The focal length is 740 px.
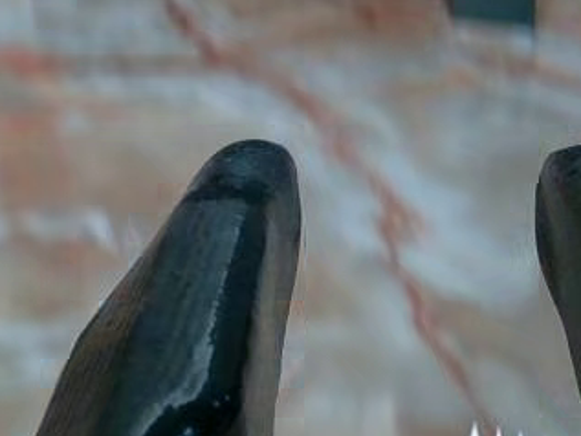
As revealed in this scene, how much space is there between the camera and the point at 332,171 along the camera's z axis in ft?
1.114

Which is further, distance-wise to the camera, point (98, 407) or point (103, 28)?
point (103, 28)

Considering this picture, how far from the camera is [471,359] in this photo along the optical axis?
23.8cm

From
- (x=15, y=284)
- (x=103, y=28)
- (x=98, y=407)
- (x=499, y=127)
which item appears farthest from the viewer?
(x=103, y=28)

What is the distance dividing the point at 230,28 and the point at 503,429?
1.177 ft

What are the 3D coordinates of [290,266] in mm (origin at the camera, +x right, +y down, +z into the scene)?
(0, 6, 88)

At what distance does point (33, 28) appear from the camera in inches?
18.84

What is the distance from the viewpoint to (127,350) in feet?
0.200

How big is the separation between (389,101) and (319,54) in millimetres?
78

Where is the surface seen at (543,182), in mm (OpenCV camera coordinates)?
(35, -5, 102)

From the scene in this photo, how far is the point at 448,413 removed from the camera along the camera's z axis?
0.714ft

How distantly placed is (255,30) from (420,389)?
0.338 meters

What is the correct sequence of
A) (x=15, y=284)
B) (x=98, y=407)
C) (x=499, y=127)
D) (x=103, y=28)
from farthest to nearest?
1. (x=103, y=28)
2. (x=499, y=127)
3. (x=15, y=284)
4. (x=98, y=407)

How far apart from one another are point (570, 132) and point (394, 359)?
0.710 ft

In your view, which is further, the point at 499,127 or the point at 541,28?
the point at 541,28

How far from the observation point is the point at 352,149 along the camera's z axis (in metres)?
0.359

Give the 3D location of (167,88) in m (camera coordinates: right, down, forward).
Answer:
(-0.067, -0.071, 0.408)

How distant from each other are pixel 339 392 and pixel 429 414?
27mm

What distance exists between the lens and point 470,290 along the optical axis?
10.59 inches

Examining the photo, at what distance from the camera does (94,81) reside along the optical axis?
409mm

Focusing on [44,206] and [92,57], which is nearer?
[44,206]

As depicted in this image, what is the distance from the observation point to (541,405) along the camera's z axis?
22.1 centimetres

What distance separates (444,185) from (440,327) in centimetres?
9.9
